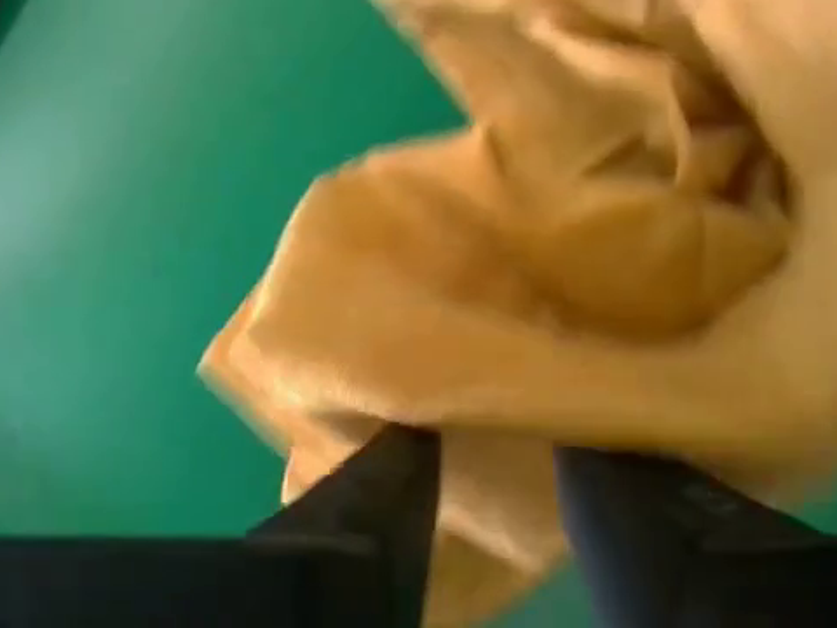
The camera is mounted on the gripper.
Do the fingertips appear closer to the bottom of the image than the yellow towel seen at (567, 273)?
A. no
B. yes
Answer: B. yes
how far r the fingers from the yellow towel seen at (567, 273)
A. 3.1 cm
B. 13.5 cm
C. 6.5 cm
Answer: A. 3.1 cm
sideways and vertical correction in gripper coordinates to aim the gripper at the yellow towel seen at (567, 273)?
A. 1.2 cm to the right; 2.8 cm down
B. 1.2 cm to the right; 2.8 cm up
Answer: B. 1.2 cm to the right; 2.8 cm up
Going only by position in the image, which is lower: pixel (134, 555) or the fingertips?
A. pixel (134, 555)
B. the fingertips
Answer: A. pixel (134, 555)
